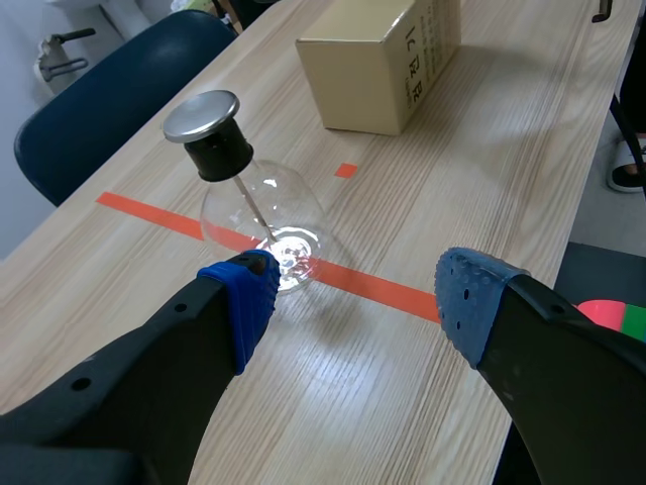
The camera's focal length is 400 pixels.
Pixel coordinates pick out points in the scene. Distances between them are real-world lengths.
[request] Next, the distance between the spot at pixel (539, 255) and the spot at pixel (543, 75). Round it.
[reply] 22 centimeters.
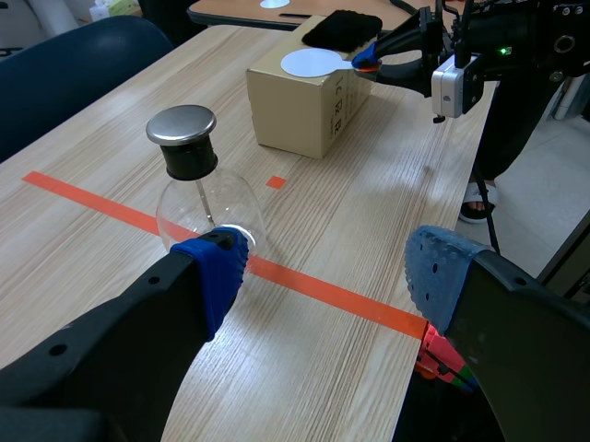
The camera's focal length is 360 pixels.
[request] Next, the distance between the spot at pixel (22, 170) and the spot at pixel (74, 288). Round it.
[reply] 25 centimeters.
